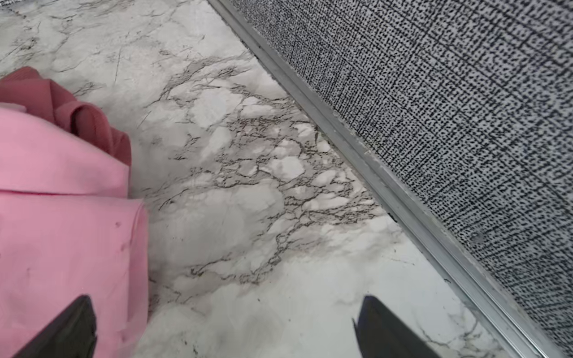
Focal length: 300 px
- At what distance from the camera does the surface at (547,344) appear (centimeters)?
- 30.6 centimeters
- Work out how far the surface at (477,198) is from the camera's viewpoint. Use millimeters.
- 299 millimeters
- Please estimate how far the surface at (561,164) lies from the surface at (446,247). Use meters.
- 0.117 meters
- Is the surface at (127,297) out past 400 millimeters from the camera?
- no
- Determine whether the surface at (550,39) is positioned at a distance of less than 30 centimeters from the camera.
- yes
